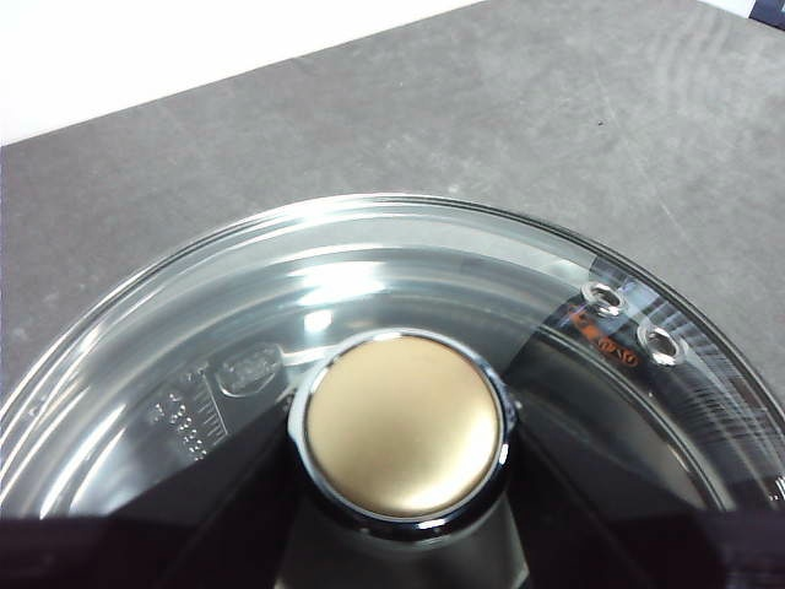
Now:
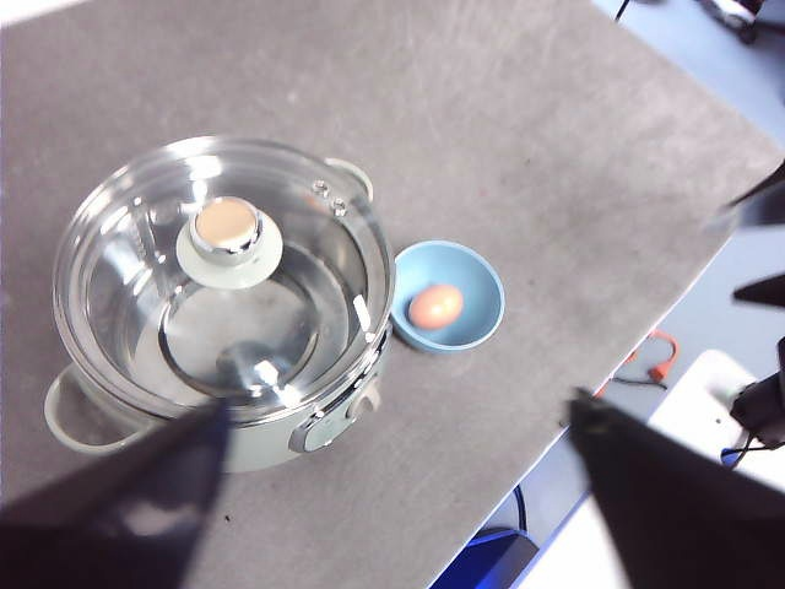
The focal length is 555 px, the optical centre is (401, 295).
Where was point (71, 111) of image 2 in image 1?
[148, 216]
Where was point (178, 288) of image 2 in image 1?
hidden
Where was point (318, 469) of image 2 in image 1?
out of view
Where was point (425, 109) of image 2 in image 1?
[655, 198]
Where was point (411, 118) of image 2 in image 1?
[637, 210]
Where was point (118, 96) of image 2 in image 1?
[214, 196]
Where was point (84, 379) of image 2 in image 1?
out of view
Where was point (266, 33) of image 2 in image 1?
[414, 116]
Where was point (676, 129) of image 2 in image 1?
out of view
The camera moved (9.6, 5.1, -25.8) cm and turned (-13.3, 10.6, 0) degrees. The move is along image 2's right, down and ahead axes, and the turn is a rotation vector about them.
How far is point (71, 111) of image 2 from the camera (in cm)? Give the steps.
Match in image 1: (148, 216)
Lens distortion: small
With the camera's turn undone = (148, 216) rotated by (13.3, -10.6, 0) degrees = (-13, 59)
Shift in x = -13 - 71 = -84 px
Pixels from centre = -13 - 401 = -414 px
Depth = (focal length * move right - pixels from centre * move ahead) / shift = (555 * 9.6 - (-414) * (-25.8)) / (-84) = (5328 - 10681.2) / (-84) = -5353.2 / (-84) = 63.7 cm
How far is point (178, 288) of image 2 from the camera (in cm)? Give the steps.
Match in image 1: hidden, so can't triangulate
Depth by eye ~ 49.9 cm
